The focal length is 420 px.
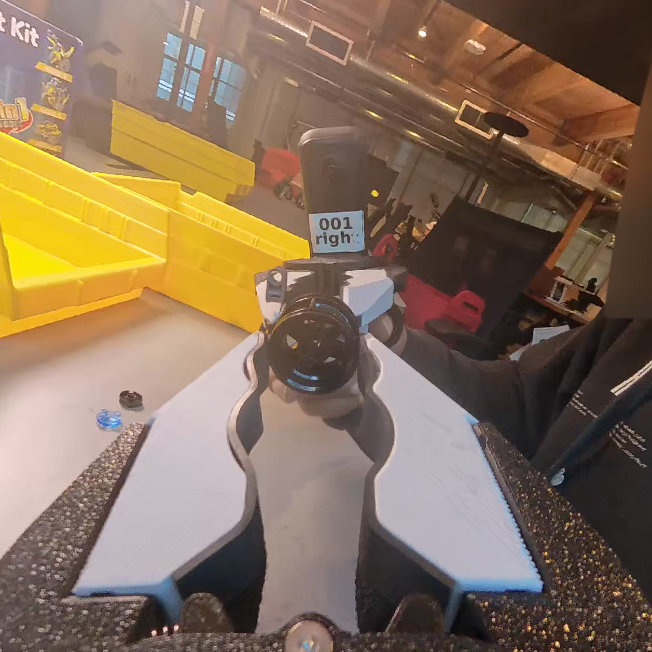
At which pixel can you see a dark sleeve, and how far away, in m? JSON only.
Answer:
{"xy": [470, 380], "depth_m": 0.403}

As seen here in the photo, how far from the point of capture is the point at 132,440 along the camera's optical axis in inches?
3.39

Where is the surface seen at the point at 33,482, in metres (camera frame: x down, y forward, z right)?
(0.085, 0.209, -0.156)

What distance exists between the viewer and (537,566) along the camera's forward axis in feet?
0.20

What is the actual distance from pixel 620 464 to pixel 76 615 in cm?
29.1

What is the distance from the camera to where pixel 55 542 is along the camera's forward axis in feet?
0.21

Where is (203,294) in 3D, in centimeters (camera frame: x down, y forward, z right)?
(-3.0, 50.8, -14.8)

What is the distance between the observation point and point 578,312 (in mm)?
3949

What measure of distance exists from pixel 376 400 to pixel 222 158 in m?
0.97

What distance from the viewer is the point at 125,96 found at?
3.97m

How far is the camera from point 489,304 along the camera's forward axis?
51.58 inches

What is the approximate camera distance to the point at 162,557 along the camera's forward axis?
6.1 cm

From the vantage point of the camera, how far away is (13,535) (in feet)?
0.59
